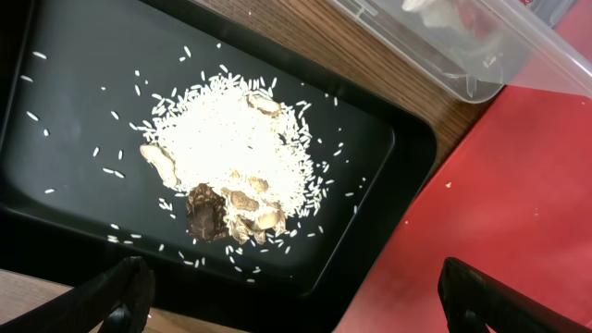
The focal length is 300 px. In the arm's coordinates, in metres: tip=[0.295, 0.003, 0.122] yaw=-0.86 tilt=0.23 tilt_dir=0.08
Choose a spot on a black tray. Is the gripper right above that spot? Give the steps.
Black tray: at (104, 38)
Going straight down, the gripper lands at: (271, 167)
Gap right in the image ≈ -0.101 m
Gap up in the image ≈ 0.083 m
Image right, in the arm's axes = (cos(yaw), sin(yaw)) = (cos(-0.86), sin(-0.86)) = (0.652, -0.758)
Image up, in the arm's axes = (-sin(yaw), cos(yaw)) = (0.758, 0.652)
Move = gap right * image right + gap up * image up = -0.101 * (0.652, -0.758) + 0.083 * (0.758, 0.652) = (-0.003, 0.131) m
Goal = tip + move = (0.295, 0.003) + (-0.003, 0.131) = (0.292, 0.134) m
Distance to move = sqrt((-0.003)^2 + 0.131^2) = 0.131 m
Lined up (within 0.02 m)? 0.131 >= 0.02, so no
